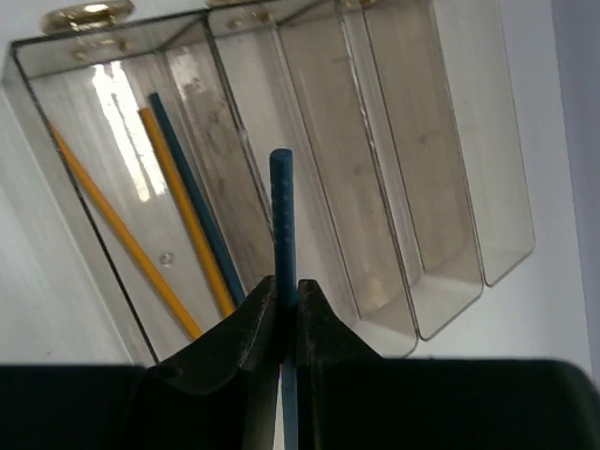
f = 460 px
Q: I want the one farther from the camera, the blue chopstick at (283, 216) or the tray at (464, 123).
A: The farther one is the tray.
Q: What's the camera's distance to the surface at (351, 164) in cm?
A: Depth: 33.5 centimetres.
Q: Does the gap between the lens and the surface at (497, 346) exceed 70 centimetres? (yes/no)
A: No
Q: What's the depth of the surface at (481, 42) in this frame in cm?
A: The surface at (481, 42) sits about 42.2 centimetres away.
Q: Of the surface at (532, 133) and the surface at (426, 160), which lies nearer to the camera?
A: I'd say the surface at (426, 160).
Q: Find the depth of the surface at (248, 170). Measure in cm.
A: I'd say 28.6 centimetres.
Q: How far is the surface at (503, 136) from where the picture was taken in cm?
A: About 45.2 centimetres from the camera.
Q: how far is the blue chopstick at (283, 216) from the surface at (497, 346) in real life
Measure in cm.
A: Best guess: 43.0 centimetres.
